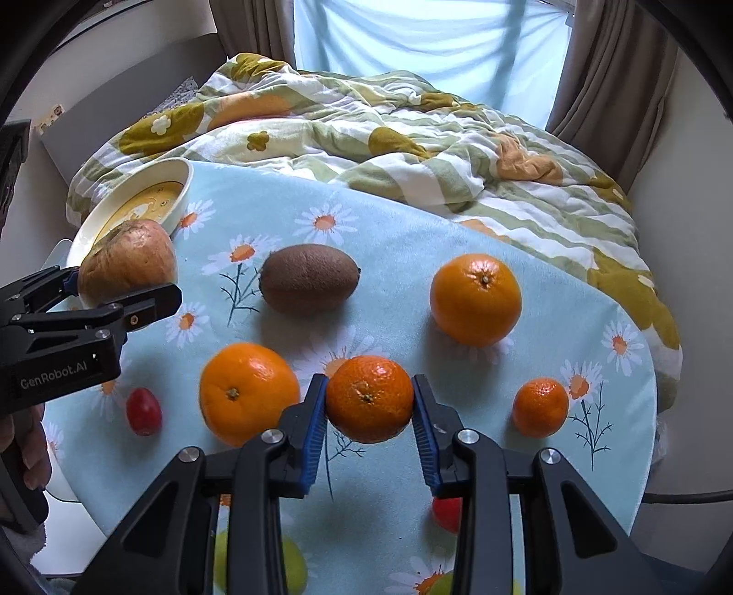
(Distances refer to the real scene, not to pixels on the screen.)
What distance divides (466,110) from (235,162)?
739 millimetres

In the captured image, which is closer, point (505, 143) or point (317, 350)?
point (317, 350)

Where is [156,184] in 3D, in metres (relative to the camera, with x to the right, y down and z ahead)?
(-0.283, -0.172, 0.270)

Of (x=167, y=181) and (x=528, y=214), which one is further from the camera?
(x=528, y=214)

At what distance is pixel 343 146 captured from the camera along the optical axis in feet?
1.93

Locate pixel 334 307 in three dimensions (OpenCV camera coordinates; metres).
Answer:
(-0.021, -0.003, 0.184)

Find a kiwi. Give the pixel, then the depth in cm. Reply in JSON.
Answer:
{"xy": [309, 278], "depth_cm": 16.6}

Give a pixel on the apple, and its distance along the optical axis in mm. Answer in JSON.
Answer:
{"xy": [126, 261], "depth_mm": 104}

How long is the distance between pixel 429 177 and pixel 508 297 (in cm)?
37.6

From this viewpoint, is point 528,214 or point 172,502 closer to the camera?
point 172,502

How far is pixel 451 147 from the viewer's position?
54.4 cm

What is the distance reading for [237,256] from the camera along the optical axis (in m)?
0.22

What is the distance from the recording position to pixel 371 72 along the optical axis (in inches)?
40.34

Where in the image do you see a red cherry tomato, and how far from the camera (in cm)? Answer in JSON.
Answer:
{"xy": [143, 411], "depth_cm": 13.3}

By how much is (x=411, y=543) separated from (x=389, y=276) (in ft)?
0.60

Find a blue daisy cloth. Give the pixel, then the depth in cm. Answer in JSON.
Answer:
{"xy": [403, 229], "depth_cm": 23.1}

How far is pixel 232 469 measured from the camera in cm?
6.4

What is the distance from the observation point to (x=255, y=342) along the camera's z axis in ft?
0.60

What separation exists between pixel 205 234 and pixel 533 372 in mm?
303

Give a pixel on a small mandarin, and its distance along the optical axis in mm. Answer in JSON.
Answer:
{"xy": [369, 398], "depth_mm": 98}

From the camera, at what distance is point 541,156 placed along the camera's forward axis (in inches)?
23.24

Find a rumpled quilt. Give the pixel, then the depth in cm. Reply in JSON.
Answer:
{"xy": [367, 133], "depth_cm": 56.4}

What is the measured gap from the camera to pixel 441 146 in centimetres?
61.3
